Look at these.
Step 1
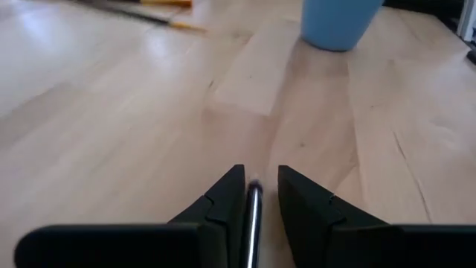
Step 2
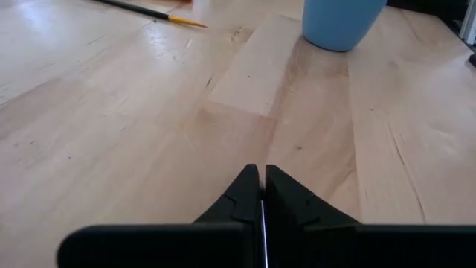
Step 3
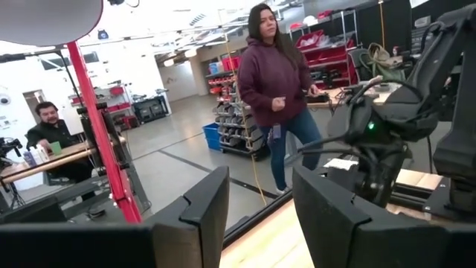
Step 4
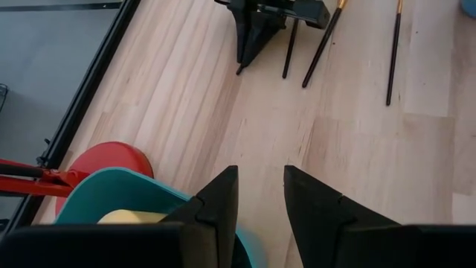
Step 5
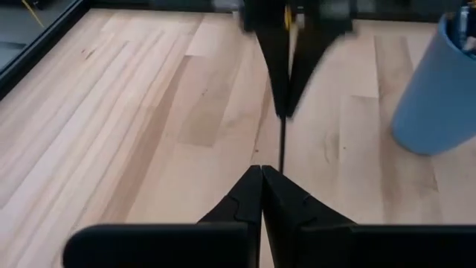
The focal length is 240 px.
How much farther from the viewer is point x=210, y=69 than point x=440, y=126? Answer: about 14.3cm
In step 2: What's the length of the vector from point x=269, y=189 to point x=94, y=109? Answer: about 15.1cm
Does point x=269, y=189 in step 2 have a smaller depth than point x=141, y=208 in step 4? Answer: yep
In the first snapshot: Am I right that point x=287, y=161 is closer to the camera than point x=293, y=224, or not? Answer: nope
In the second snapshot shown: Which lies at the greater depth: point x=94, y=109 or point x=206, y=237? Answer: point x=94, y=109
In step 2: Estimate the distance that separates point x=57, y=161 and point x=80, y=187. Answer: about 2.6cm
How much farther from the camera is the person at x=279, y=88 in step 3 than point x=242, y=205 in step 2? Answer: 168.8cm
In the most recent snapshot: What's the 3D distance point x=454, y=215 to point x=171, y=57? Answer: about 39.2cm
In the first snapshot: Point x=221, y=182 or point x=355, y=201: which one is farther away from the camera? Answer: point x=355, y=201
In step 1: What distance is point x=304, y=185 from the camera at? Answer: about 8.3cm
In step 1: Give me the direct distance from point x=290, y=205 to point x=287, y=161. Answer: about 4.5cm
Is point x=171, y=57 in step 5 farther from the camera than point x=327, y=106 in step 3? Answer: nope
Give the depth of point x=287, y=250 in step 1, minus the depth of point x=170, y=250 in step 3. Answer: 5.2cm
